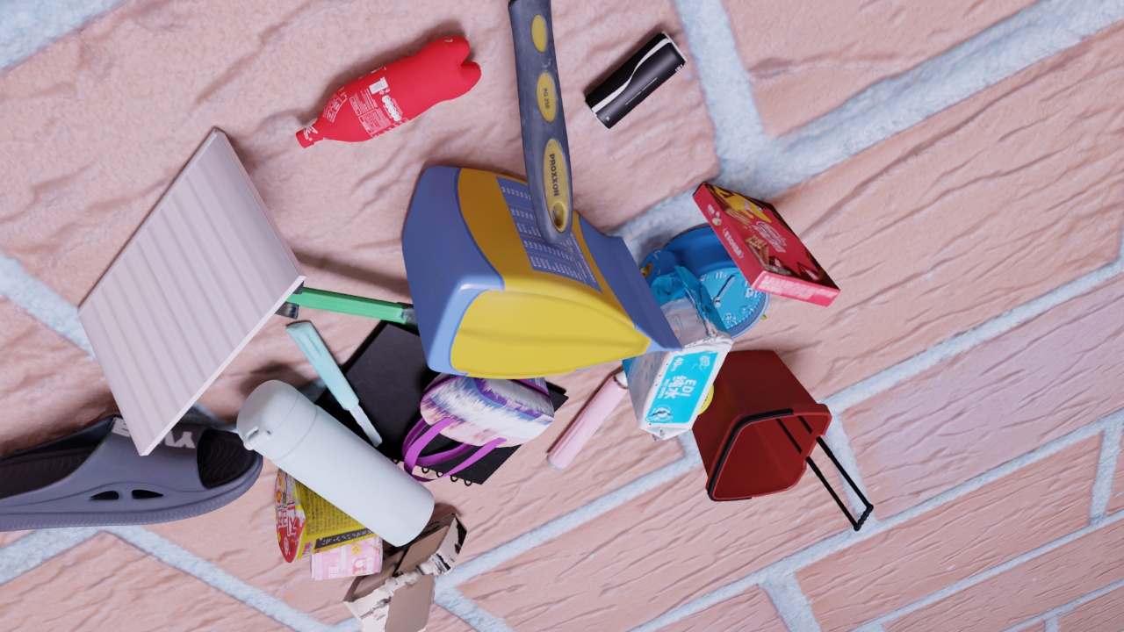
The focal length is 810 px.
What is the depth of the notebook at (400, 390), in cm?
84.1
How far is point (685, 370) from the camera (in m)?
0.697
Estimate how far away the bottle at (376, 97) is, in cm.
58.2
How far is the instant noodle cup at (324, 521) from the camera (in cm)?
85.4
